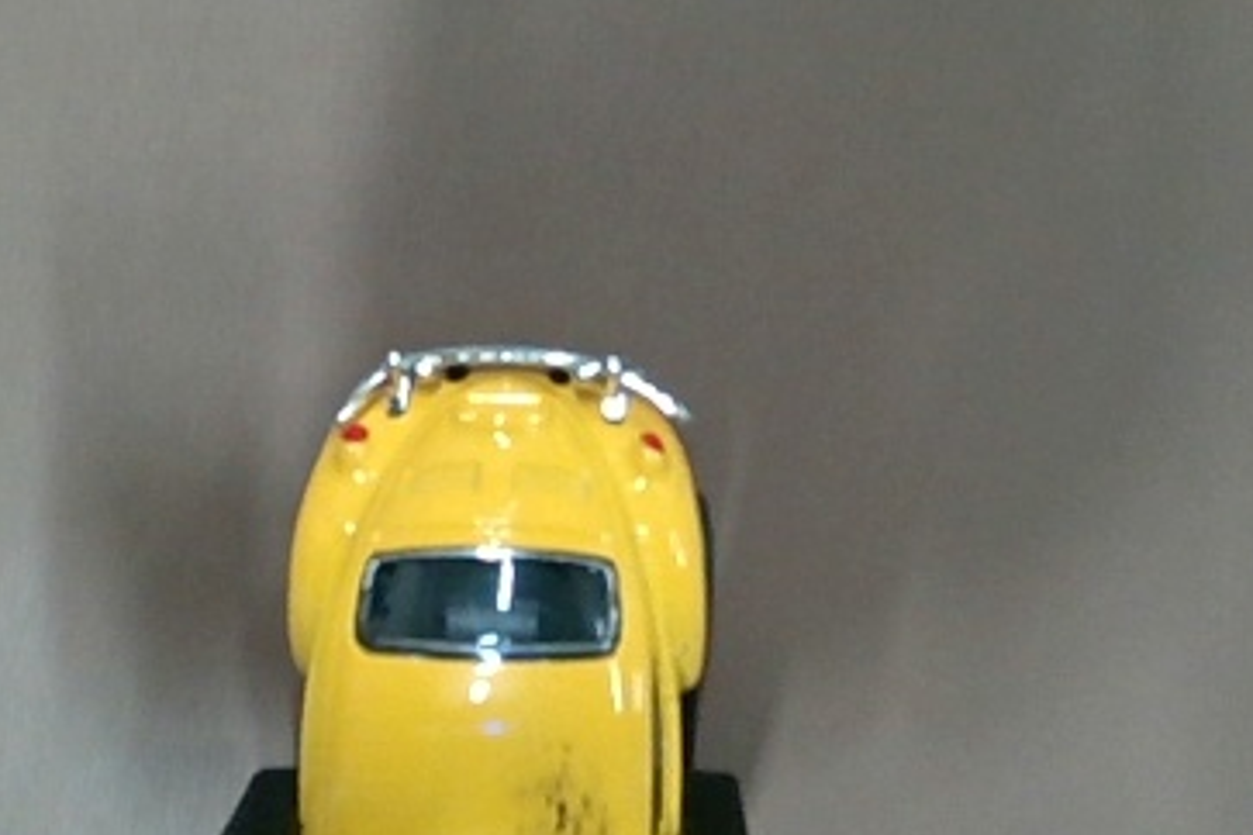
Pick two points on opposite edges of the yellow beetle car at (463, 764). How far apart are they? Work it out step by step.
Real size ≈ 3.7 cm
Opposite edges: (303, 762), (682, 767)
Size in pixels = sqrt((682 - 303)^2 + (767 - 762)^2) = 379 px
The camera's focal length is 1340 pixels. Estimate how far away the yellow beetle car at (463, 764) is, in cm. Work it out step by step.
Depth = focal length * real size / size in pixels = 1340 * 3.7 / 379 = 13.1 cm
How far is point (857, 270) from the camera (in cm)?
15.9
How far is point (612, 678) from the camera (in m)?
0.129
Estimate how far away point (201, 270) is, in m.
0.153
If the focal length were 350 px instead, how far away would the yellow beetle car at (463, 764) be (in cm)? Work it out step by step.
Depth = focal length * real size / size in pixels = 350 * 3.7 / 379 = 3.4 cm
